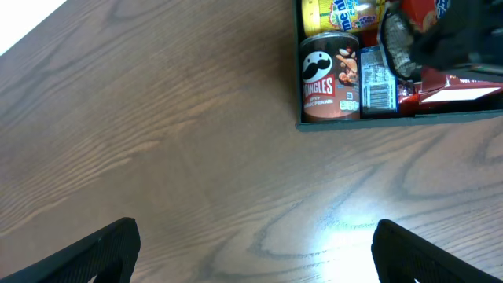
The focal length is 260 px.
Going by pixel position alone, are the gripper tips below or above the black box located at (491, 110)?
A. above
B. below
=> B
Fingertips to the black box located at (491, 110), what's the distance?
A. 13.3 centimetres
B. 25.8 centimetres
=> B
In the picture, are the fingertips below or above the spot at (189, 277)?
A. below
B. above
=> B
